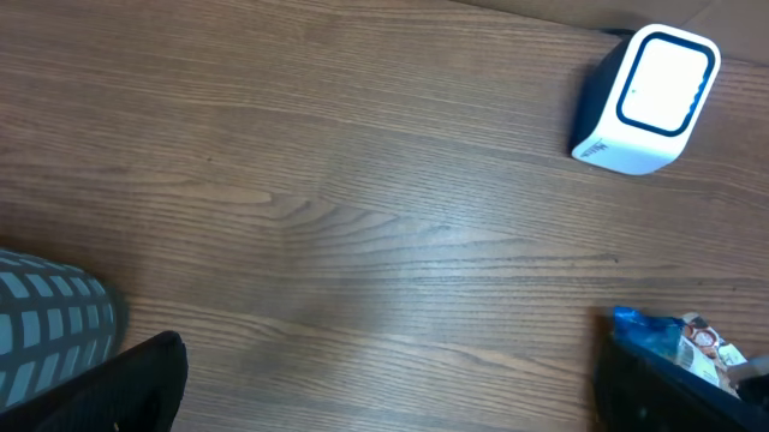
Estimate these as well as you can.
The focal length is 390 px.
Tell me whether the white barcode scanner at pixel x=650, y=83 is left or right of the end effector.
right
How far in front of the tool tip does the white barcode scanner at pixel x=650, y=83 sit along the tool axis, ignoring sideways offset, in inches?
12.2
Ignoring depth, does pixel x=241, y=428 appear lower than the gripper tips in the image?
yes
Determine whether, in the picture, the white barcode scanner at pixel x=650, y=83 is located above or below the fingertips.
above
